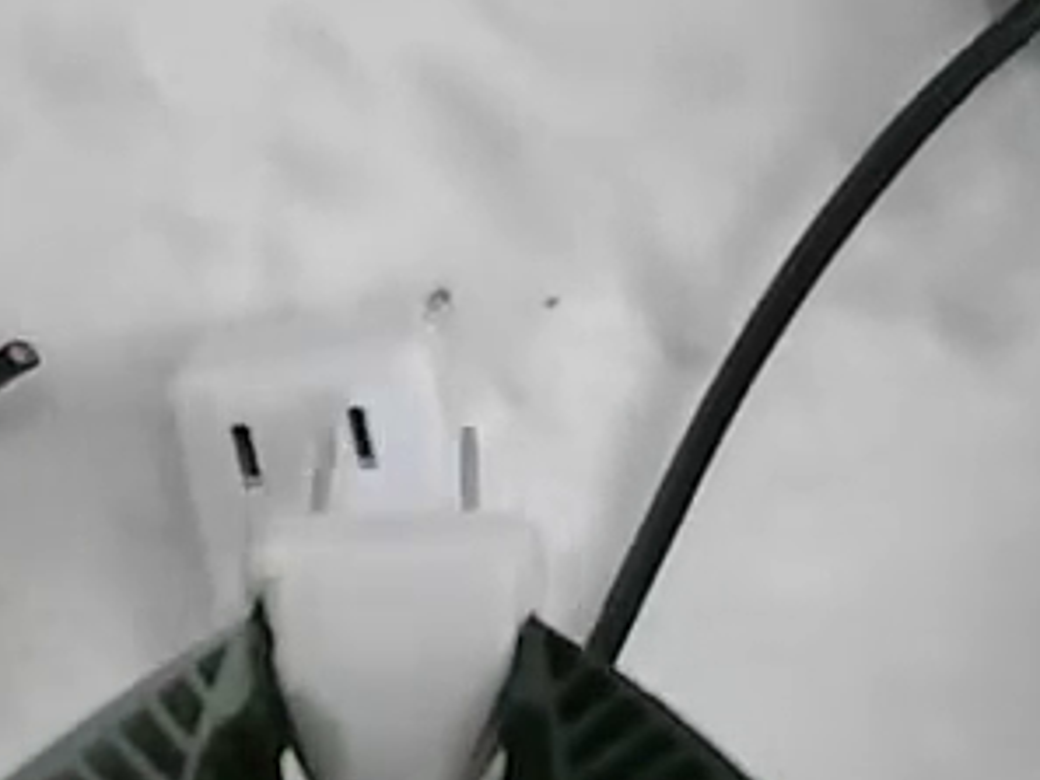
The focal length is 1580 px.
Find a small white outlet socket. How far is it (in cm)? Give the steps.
Location: (292, 410)
Edges: (190, 479), (453, 420)
Size in pixels = √((453 − 190)² + (479 − 420)²) = 270 px
Real size ≈ 3.4 cm
Depth = focal length × real size ÷ size in pixels = 1580 × 3.4 ÷ 270 = 19.9 cm
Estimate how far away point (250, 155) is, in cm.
18.5
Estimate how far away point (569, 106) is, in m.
0.182
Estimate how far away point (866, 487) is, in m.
0.195
